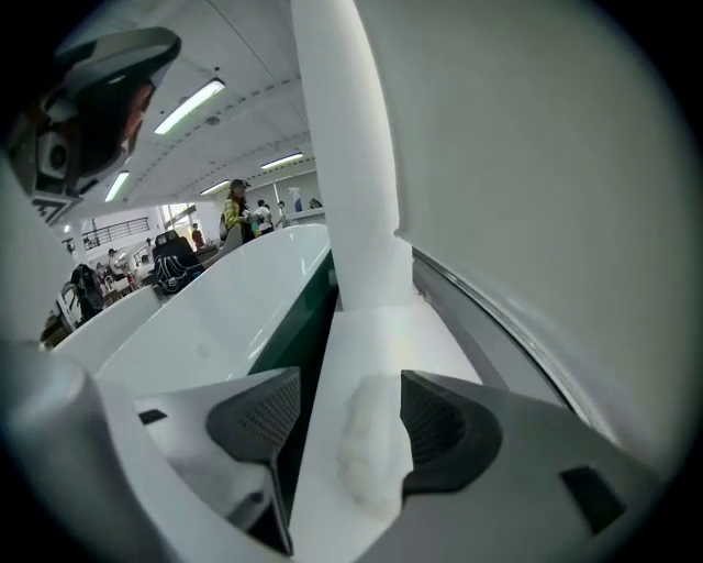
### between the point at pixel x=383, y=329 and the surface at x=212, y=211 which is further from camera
Looks like the surface at x=212, y=211.

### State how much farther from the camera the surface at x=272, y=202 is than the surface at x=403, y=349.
The surface at x=272, y=202 is 478.7 cm farther back.

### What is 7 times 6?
Seven times six is 42.

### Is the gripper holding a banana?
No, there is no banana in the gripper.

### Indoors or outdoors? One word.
Indoors

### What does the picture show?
A fisheye view past two dark gripper fingers shows a white ledge by a wall, a white table, and people in a bright room behind.

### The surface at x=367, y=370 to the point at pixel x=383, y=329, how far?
Roughly 11.6 cm.

